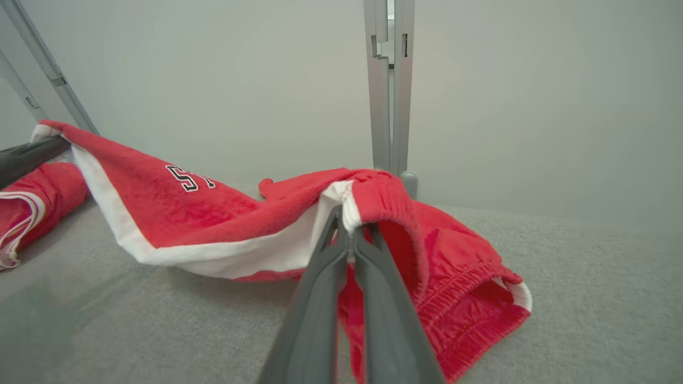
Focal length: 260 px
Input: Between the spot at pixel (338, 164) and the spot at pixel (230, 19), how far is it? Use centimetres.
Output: My estimate is 35.7 cm.
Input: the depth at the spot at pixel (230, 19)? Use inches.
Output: That's 19.5 in.
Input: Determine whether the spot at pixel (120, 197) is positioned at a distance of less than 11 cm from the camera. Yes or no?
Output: no
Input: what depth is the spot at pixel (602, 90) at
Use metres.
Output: Looks like 0.380 m.
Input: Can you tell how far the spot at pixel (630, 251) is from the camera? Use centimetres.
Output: Estimated at 22.1 cm.
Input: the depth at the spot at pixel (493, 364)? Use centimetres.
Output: About 15.7 cm.
